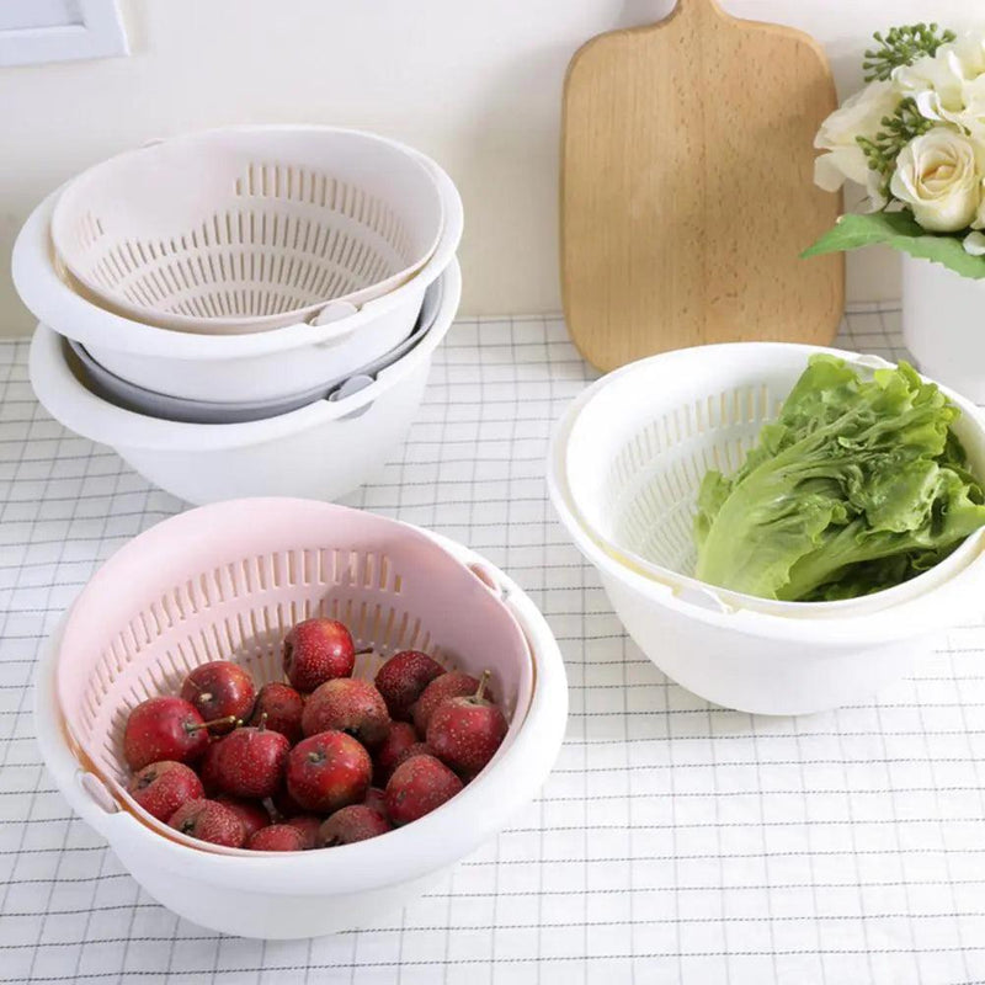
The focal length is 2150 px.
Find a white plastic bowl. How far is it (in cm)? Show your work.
Position in the image: (330, 869)
Edges: (35, 707), (548, 770)
Span in the image = √((548 - 35)² + (770 - 707)²) = 517 px
Physical span ≈ 22.8 cm
Distance = focal length · physical span / span in the image = 2150 · 22.8 / 517 = 94.8 cm
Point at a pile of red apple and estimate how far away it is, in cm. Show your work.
Position in the image: (308, 747)
Edges: (131, 766), (504, 722)
Span in the image = √((504 - 131)² + (766 - 722)²) = 376 px
Physical span ≈ 17.6 cm
Distance = focal length · physical span / span in the image = 2150 · 17.6 / 376 = 100.6 cm
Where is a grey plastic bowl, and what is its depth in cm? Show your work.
Position in the image: (261, 406)
Edges: (99, 395), (431, 325)
Span in the image = √((431 - 99)² + (395 - 325)²) = 339 px
Physical span ≈ 18.1 cm
Distance = focal length · physical span / span in the image = 2150 · 18.1 / 339 = 114.8 cm
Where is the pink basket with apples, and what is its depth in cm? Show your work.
Position in the image: (255, 611)
Edges: (59, 651), (495, 578)
Span in the image = √((495 - 59)² + (651 - 578)²) = 442 px
Physical span ≈ 22.2 cm
Distance = focal length · physical span / span in the image = 2150 · 22.2 / 442 = 108.0 cm
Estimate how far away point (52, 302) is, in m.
1.127
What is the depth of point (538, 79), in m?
1.284
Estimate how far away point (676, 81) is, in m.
1.256
